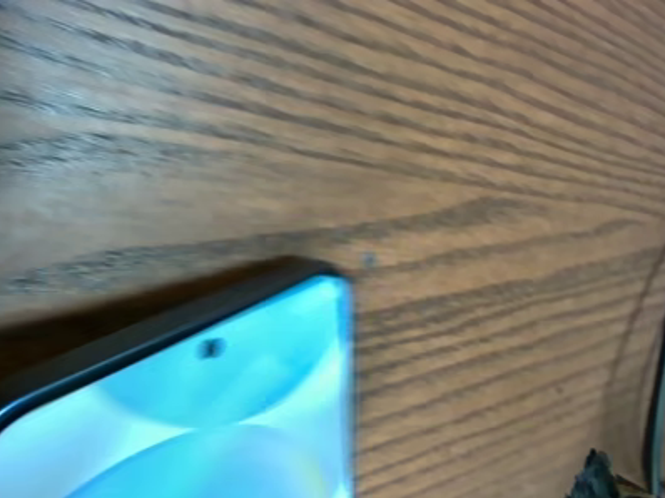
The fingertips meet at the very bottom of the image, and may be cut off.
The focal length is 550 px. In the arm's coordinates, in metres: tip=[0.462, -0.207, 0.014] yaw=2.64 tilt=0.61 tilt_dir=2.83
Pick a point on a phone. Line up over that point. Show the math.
Phone: pixel (149, 482)
Going straight down, the gripper lands at: (273, 452)
Gap right in the image ~ -0.024 m
Gap up in the image ~ 0.005 m, ignoring height (the point only appears below the landing spot because of the viewpoint)
Image right, in the arm's axes = (cos(yaw), sin(yaw)) = (cos(2.64), sin(2.64)) = (-0.877, 0.481)
Image up, in the arm's axes = (-sin(yaw), cos(yaw)) = (-0.481, -0.877)
Move = gap right * image right + gap up * image up = -0.024 * (-0.877, 0.481) + 0.005 * (-0.481, -0.877) = (0.019, -0.016) m
Goal = tip + move = (0.462, -0.207) + (0.019, -0.016) = (0.481, -0.223) m
Length of the move = sqrt(0.019**2 + (-0.016)**2) = 0.025 m
Already lined up (within 0.02 m)? 0.025 >= 0.02, so no
